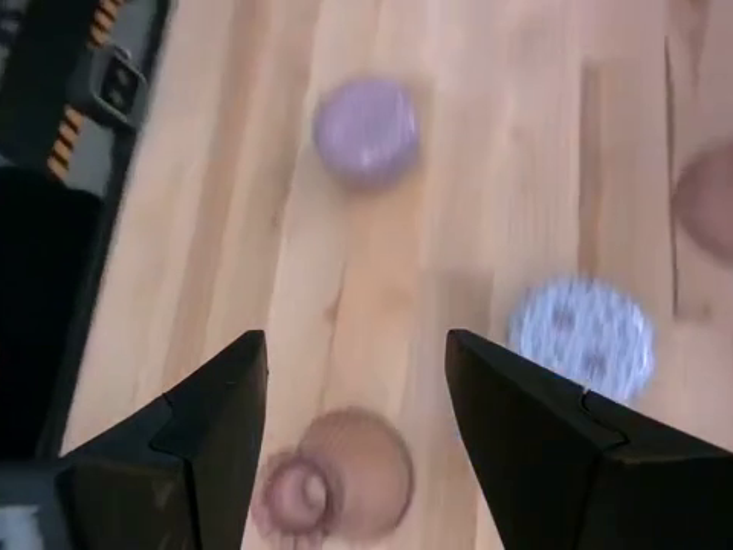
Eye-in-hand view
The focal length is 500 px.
checking depth order, the surface at (530, 179) or the surface at (266, 135) nearer the camera?
a) the surface at (266, 135)
b) the surface at (530, 179)
b

How far is the surface at (616, 106) away from the surface at (481, 512)?
a) 24 centimeters
b) 12 centimeters
a

Has the surface at (495, 177) got more than 20 centimeters of space between it and the camera?
a) Yes
b) No
a

